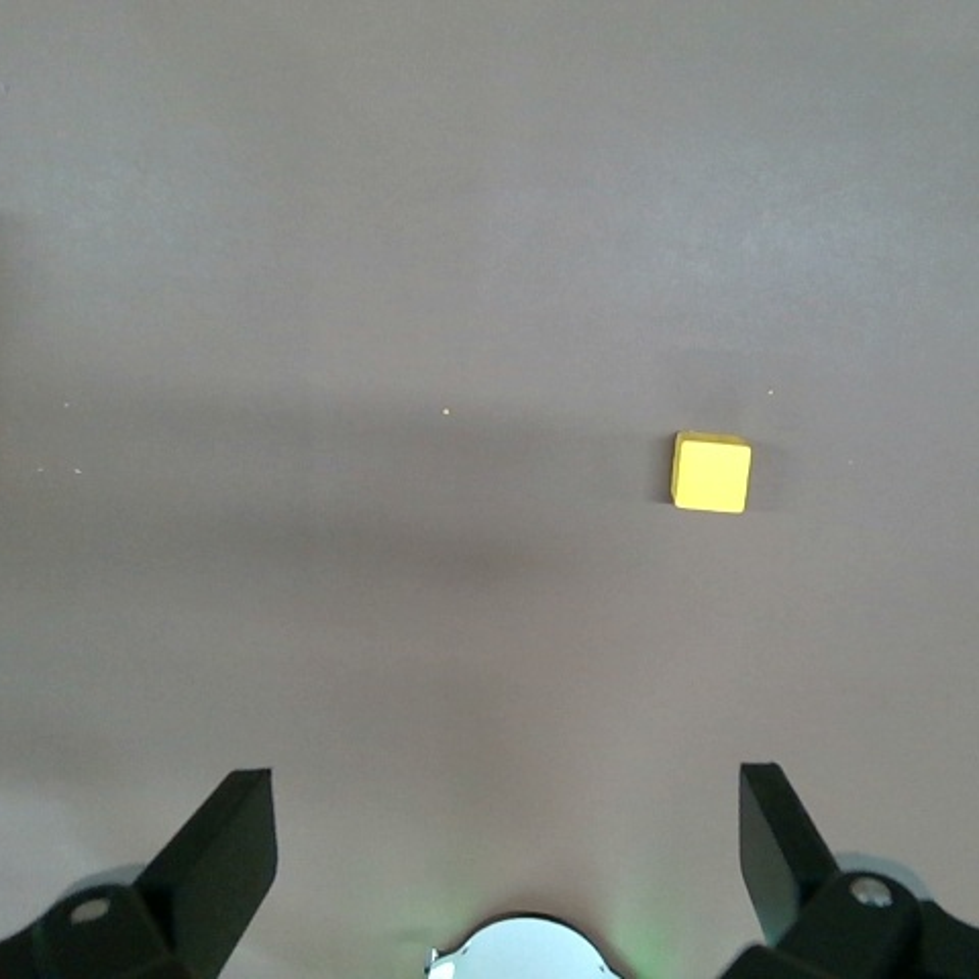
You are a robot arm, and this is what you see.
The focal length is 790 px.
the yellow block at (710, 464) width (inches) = 2.0
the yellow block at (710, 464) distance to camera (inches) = 22.0
